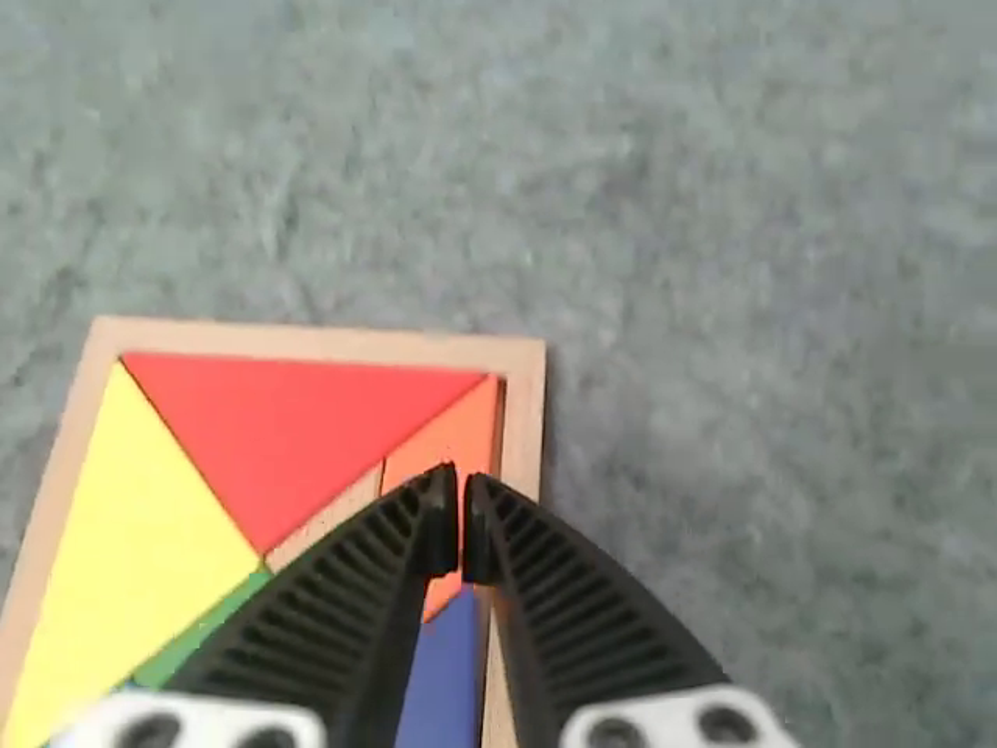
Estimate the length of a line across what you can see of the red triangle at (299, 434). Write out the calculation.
Real size ≈ 4.3 cm
Endpoints: (294, 529), (303, 362)
Size in the image = √((303 - 294)² + (529 - 362)²) = 167 px
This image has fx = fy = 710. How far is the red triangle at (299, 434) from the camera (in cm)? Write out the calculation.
Depth = focal length · real size / size in the image = 710 · 4.3 / 167 = 18.3 cm
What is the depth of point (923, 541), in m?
0.166
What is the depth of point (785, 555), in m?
0.167
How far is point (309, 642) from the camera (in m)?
0.087
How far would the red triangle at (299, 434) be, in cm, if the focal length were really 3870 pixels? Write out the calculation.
Depth = focal length · real size / size in the image = 3870 · 4.3 / 167 = 99.6 cm
